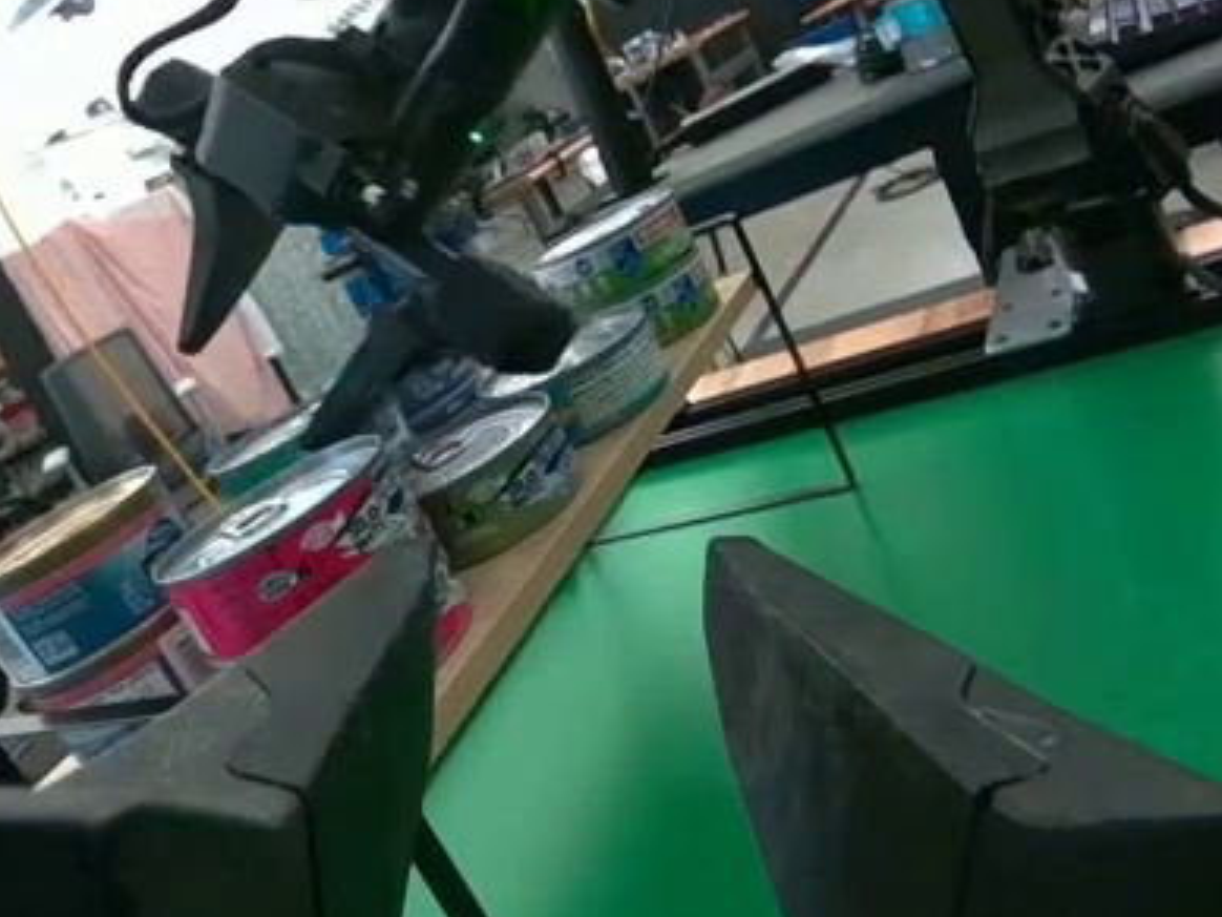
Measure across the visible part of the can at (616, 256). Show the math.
Real size ≈ 4.2 cm
Endpoints: (594, 221), (638, 290)
Size in the image = √((638 − 594)² + (290 − 221)²) = 82 px
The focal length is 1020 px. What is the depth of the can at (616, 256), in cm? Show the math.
Distance from the camera = focal length × real size ÷ size in the image = 1020 × 4.2 ÷ 82 = 52.2 cm
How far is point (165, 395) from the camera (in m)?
4.584
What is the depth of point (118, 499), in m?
0.364
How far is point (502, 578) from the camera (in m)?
0.354
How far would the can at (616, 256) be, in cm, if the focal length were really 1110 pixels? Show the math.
Distance from the camera = focal length × real size ÷ size in the image = 1110 × 4.2 ÷ 82 = 56.9 cm
